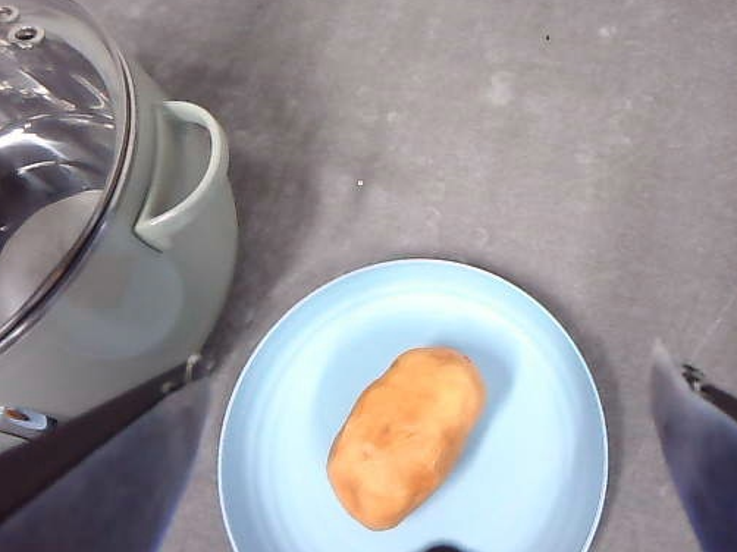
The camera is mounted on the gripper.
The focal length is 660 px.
right or left: where does the lid have to go to get to the potato?
[A] right
[B] left
Answer: A
In the camera image, which side of the plate at pixel (520, 499) is the hand on: right or left?
[A] right
[B] left
Answer: B
Tell me whether the lid needs to go down or up in the image to reach the potato.
[A] down
[B] up
Answer: A
Starting at the plate at pixel (520, 499) in the picture, would you move down or up to reach the lid?
[A] up
[B] down
Answer: A
Can you tell me whether moving the gripper 9 cm forward would bring its fingertips beyond the potato?
[A] No
[B] Yes
Answer: A
